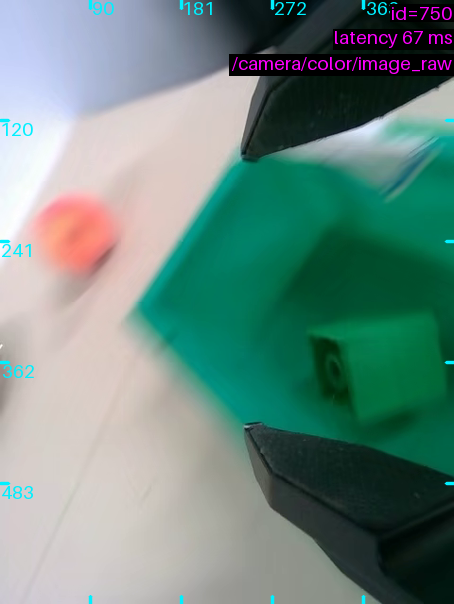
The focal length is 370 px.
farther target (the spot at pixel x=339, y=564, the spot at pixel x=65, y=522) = spot at pixel x=65, y=522
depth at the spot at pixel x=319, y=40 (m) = 0.061
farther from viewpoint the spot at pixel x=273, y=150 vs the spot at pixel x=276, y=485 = spot at pixel x=273, y=150
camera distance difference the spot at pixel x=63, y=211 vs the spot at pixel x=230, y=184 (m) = 0.158
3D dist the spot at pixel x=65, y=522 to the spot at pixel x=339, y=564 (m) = 0.286
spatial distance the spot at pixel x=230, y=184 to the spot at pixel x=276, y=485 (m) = 0.142
